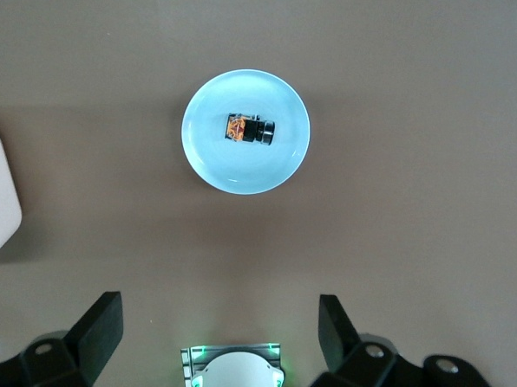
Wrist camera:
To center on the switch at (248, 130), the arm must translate right.
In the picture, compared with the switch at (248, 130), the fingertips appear lower.
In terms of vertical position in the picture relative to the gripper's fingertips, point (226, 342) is further down.
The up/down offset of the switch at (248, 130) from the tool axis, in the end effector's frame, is 94 millimeters up.
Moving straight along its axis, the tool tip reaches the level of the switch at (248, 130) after 321 millimeters.
